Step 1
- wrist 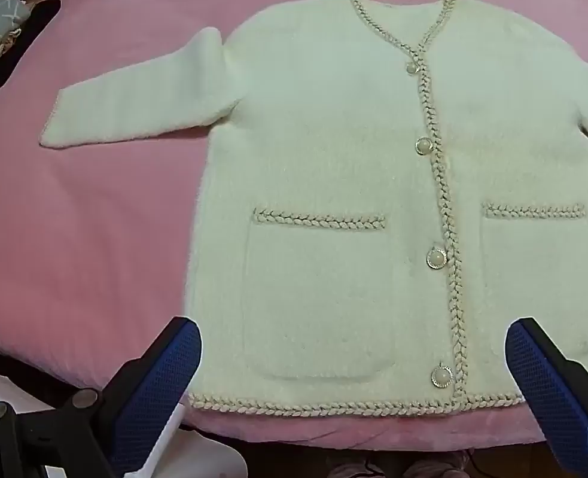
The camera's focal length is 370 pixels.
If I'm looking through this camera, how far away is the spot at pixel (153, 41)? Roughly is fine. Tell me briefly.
Maybe 23 inches.
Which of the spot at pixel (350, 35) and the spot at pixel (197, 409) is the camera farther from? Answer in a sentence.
The spot at pixel (350, 35) is further.
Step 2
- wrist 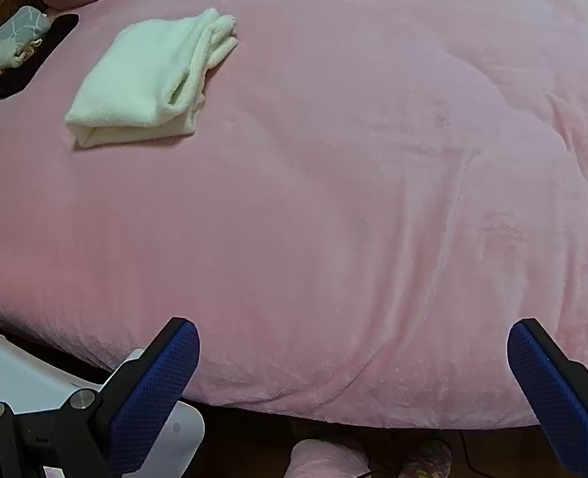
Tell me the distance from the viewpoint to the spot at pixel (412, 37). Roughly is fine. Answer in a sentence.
I'd say 22 inches.
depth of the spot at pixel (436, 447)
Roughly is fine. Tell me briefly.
About 32 inches.
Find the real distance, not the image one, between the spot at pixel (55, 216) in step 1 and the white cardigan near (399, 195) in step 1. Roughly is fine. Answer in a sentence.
They're about 19 inches apart.
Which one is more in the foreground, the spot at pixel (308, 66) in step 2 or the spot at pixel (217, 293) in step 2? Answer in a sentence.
The spot at pixel (217, 293) in step 2 is the nearer one.
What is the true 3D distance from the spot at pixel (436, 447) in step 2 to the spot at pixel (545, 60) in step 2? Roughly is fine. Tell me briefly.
Around 37 inches, point to point.
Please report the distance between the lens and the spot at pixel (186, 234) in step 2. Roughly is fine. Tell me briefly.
Maybe 19 inches.
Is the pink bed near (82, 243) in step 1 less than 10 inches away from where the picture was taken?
no
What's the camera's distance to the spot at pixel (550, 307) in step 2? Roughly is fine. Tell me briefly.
Somewhere near 13 inches.
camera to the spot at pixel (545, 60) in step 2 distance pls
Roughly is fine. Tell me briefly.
Depth: 19 inches.
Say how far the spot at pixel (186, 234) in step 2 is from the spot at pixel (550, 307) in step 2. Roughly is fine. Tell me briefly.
Just about 18 inches.
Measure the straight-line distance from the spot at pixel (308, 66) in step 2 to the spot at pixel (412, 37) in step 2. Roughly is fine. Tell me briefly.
roughly 8 inches
